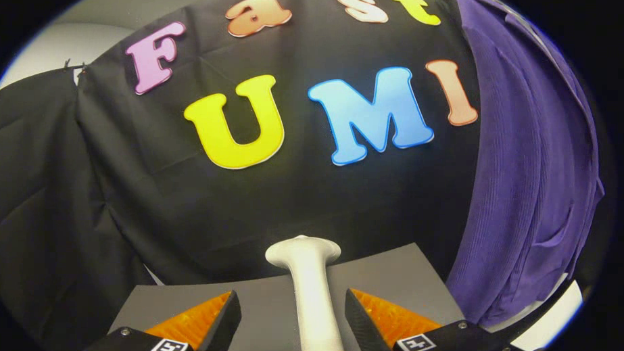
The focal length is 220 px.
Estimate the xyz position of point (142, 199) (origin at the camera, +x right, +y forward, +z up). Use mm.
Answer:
(-589, 610, -79)

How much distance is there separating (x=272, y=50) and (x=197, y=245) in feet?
2.755

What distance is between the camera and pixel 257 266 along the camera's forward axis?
76.8cm

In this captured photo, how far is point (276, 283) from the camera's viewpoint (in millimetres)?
269

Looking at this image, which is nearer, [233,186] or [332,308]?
[332,308]

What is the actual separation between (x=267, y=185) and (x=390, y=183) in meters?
0.406

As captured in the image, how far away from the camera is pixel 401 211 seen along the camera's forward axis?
72.1 cm

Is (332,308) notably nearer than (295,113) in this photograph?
Yes

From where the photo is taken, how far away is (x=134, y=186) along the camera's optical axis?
59.3cm

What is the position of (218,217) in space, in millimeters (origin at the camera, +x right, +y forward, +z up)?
(-324, 708, -163)

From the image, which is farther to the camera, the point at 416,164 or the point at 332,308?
the point at 416,164

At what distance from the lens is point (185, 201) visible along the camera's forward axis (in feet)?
2.194

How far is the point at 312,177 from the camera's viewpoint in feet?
2.333

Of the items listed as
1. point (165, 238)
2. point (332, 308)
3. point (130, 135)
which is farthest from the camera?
point (165, 238)

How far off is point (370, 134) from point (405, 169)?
17.5cm

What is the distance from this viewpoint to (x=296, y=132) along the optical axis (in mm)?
687

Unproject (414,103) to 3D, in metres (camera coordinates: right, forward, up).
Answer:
(0.339, 0.644, 0.278)

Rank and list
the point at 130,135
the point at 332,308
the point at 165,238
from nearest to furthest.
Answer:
the point at 332,308, the point at 130,135, the point at 165,238

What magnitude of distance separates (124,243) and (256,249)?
1.727 feet

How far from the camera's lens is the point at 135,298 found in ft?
0.821

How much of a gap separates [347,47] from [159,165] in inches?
30.39

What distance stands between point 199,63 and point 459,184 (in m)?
1.047

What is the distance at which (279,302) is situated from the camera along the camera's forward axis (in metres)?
0.231
